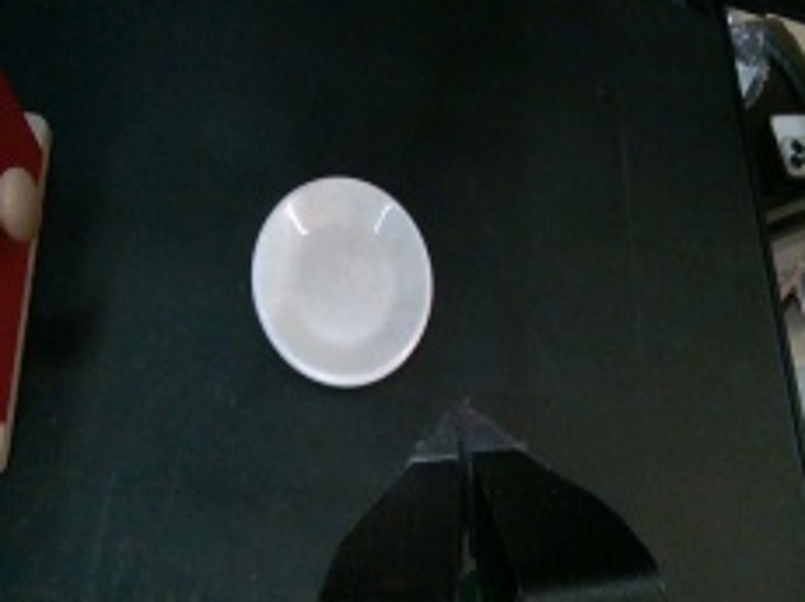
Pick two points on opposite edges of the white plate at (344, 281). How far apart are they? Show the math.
True span: about 10.6 cm
Edges: (253, 281), (432, 281)
Span in pixels = 432 - 253 = 179 px
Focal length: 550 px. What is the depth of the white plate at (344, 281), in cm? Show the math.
Distance = focal length * true span / span in pixels = 550 * 10.6 / 179 = 32.6 cm
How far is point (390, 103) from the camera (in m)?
0.385
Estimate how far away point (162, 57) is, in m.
0.358
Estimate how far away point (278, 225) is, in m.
0.334
